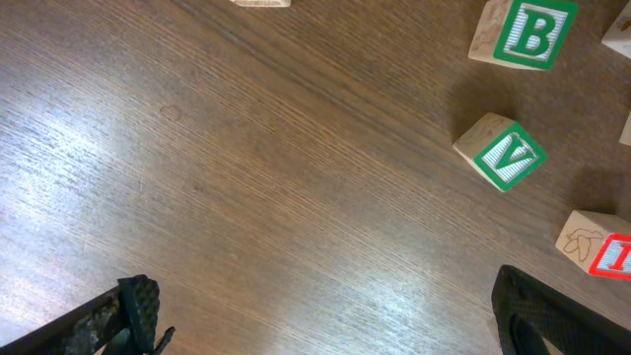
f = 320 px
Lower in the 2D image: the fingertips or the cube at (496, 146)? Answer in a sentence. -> In the 2D image, the fingertips appear lower than the cube at (496, 146).
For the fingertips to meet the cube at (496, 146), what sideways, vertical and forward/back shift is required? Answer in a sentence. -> The hand-frame displacement from the fingertips to the cube at (496, 146) is 9.8 centimeters to the right, 1.2 centimeters up and 9.1 centimeters forward.
